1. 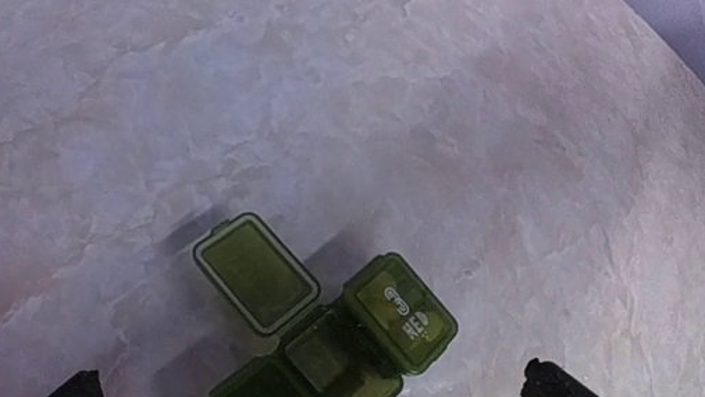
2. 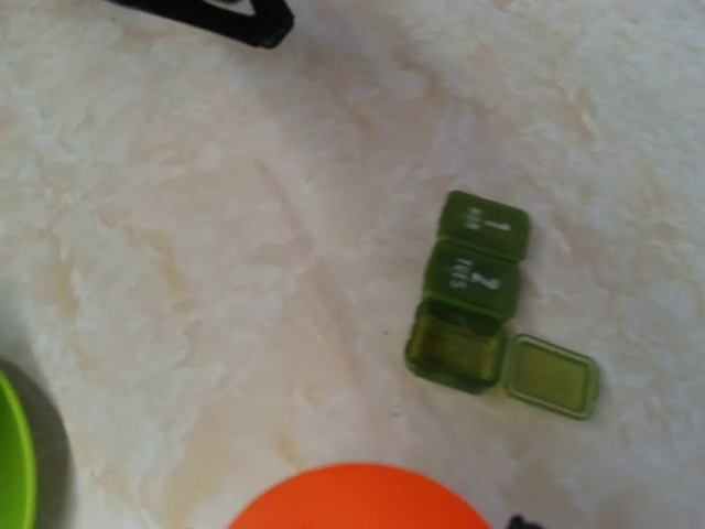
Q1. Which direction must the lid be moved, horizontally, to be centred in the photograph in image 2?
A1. left

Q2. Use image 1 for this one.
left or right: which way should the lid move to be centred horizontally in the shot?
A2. right

